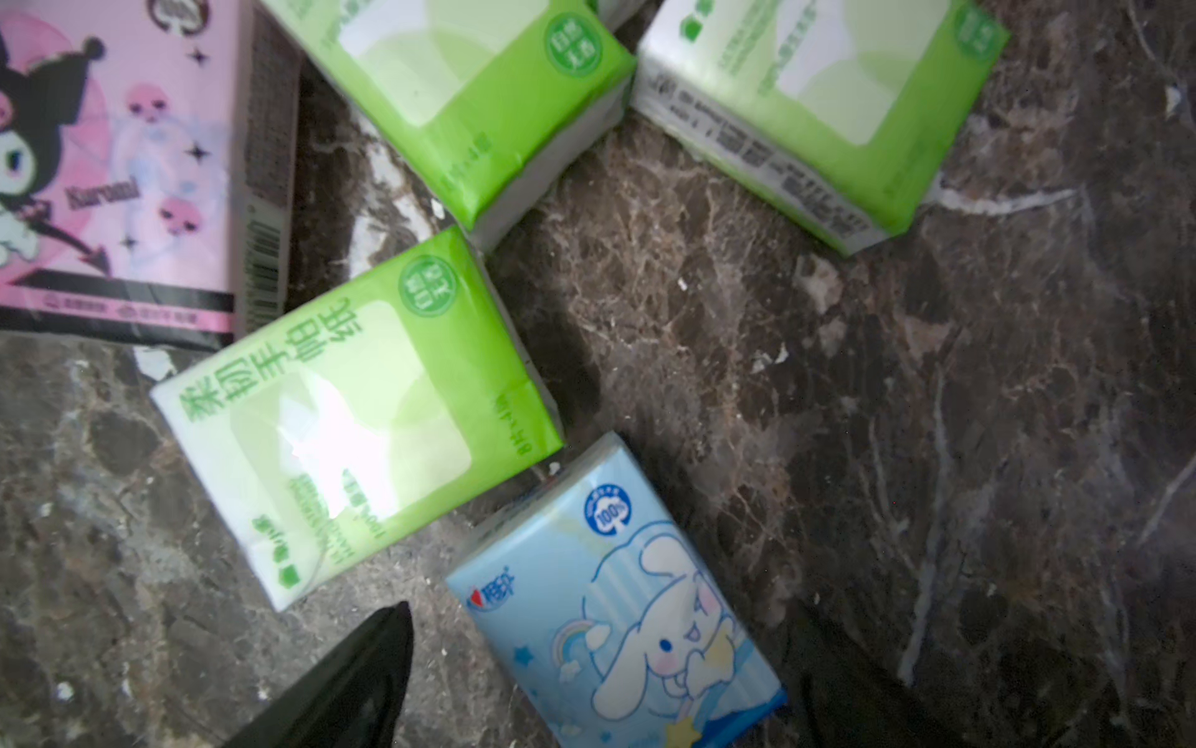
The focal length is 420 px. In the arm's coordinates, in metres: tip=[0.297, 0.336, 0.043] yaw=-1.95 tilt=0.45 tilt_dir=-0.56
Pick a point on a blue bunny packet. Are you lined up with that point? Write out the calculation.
Blue bunny packet: at (622, 583)
Where the gripper would land: (594, 618)
Offset right in the image ~ 0.006 m
Offset up in the image ~ 0.007 m
Image right, in the arm's axes = (cos(yaw), sin(yaw)) = (cos(-1.95), sin(-1.95)) = (-0.370, -0.929)
Image up, in the arm's axes = (-sin(yaw), cos(yaw)) = (0.929, -0.370)
Move = offset right * image right + offset up * image up = 0.006 * (-0.370, -0.929) + 0.007 * (0.929, -0.370) = (0.004, -0.008) m
New position = tip + move = (0.297, 0.336) + (0.004, -0.008) = (0.301, 0.328) m
Length of the move = sqrt(0.004**2 + (-0.008)**2) = 0.009 m
Lined up (within 0.02 m)? 0.009 < 0.02, so yes
